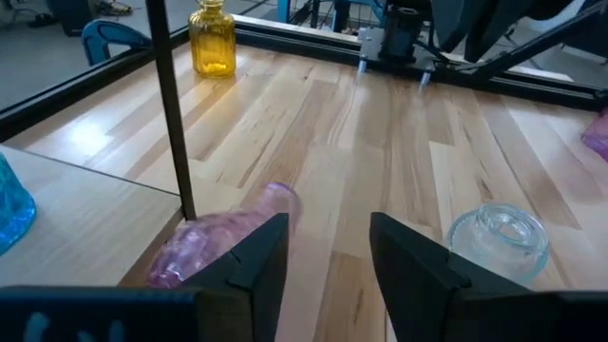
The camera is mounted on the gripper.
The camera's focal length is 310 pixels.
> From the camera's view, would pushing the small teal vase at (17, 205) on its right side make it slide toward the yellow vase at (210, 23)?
no
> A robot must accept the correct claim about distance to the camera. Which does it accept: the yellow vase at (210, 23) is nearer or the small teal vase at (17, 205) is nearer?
the small teal vase is nearer
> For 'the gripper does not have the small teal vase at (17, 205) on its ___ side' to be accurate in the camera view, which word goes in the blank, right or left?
right
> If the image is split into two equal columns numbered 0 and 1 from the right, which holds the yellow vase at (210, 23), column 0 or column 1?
column 1
